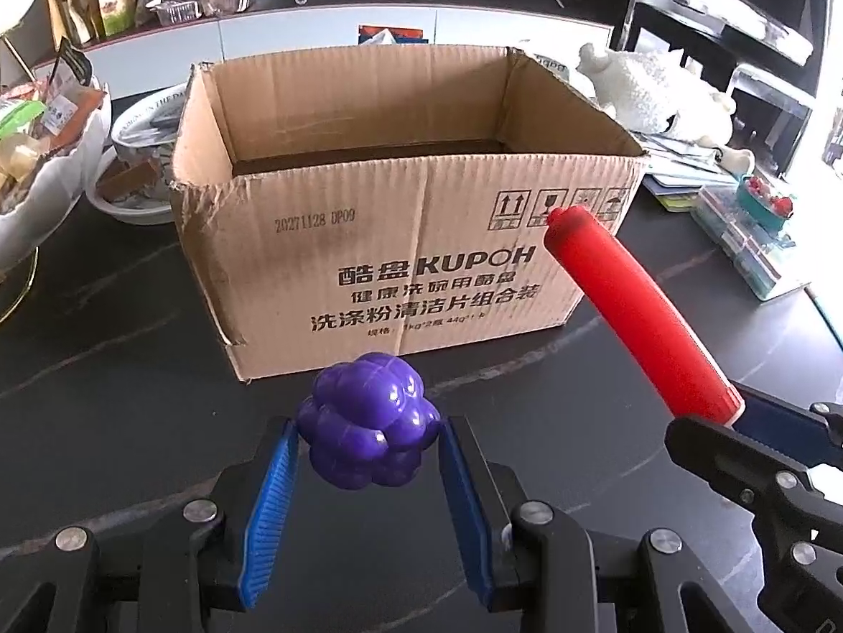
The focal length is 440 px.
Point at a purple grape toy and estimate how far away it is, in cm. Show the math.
Location: (367, 423)
Edges: (310, 448), (426, 400)
Apparent span = √((426 − 310)² + (448 − 400)²) = 126 px
Physical span ≈ 3.2 cm
Depth = focal length × physical span ÷ apparent span = 440 × 3.2 ÷ 126 = 11.2 cm
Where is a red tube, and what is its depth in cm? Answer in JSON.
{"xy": [626, 297], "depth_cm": 13.3}
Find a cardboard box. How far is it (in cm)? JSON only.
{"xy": [363, 199], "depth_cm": 17.4}
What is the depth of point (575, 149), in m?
0.242
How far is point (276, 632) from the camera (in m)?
0.182
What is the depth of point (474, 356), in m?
0.289
